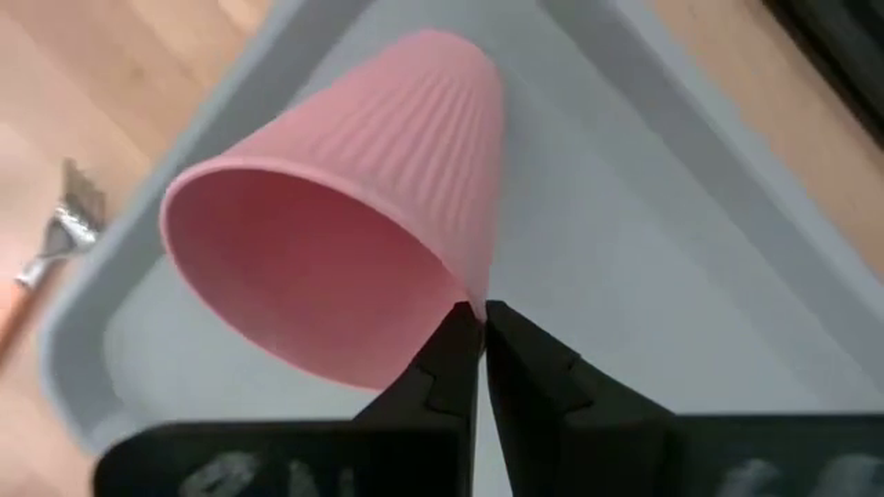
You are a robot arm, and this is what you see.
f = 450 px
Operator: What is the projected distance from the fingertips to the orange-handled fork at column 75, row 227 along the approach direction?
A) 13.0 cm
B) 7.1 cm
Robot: A)
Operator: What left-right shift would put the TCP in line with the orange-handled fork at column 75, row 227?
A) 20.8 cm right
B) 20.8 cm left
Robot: B)
